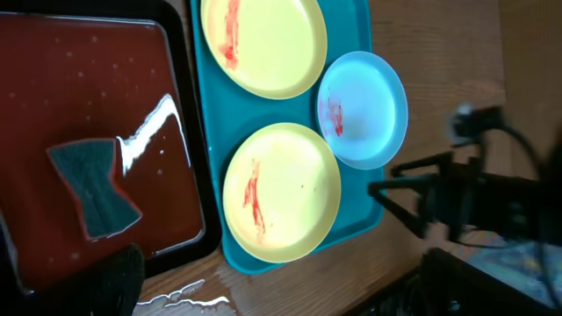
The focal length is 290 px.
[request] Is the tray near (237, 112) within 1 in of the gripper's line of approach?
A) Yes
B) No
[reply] B)
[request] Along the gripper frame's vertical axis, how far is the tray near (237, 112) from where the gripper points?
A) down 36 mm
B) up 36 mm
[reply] A)
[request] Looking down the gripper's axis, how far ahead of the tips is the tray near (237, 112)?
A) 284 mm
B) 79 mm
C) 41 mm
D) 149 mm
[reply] A)
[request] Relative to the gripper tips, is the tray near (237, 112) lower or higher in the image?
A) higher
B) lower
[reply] A)
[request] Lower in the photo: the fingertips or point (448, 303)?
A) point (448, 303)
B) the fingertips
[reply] A)
